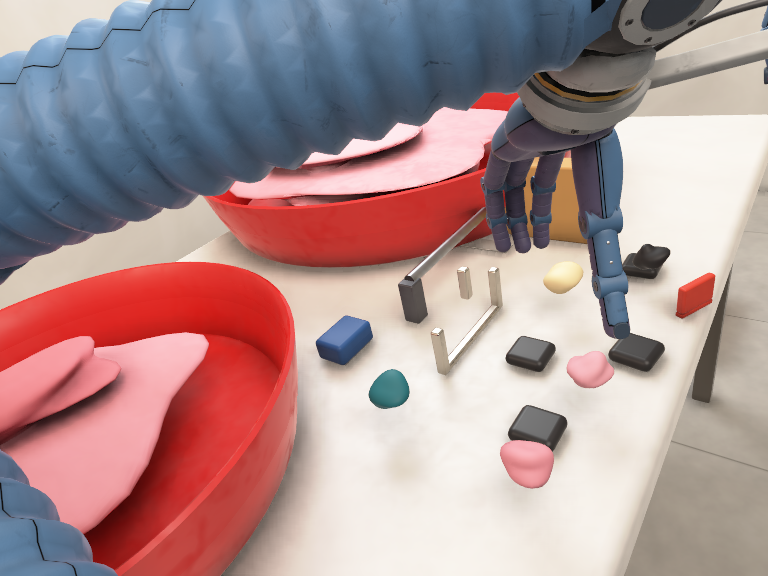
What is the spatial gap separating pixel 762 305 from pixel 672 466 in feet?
2.548

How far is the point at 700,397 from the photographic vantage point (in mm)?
1440

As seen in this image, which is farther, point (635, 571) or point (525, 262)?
point (635, 571)

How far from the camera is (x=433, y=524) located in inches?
17.76

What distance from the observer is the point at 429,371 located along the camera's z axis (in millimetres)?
619

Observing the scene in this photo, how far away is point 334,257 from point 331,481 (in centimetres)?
41.9

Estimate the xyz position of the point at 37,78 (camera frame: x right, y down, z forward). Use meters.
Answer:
(-0.137, -0.083, 0.210)

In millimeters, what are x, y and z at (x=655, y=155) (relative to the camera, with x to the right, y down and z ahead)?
(522, -255, 1020)

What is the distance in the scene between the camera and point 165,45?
195mm

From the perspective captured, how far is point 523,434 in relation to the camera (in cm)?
49.4

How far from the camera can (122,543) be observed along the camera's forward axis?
487 millimetres

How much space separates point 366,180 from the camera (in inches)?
36.42

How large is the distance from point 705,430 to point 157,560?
1420mm

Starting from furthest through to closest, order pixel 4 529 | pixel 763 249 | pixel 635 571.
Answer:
pixel 763 249 → pixel 635 571 → pixel 4 529

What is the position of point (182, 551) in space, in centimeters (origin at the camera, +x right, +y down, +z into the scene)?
(-14.5, 18.9, 38.1)

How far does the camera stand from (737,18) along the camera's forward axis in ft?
6.888

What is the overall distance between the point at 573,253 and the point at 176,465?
0.591 metres

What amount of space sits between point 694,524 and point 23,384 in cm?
129.8

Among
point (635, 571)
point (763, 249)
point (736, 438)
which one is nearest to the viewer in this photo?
point (635, 571)

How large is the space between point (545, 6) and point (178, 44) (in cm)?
13.3

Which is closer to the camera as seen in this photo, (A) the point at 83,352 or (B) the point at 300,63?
(B) the point at 300,63

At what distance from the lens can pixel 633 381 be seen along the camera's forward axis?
0.543m

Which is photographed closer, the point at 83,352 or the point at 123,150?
the point at 123,150
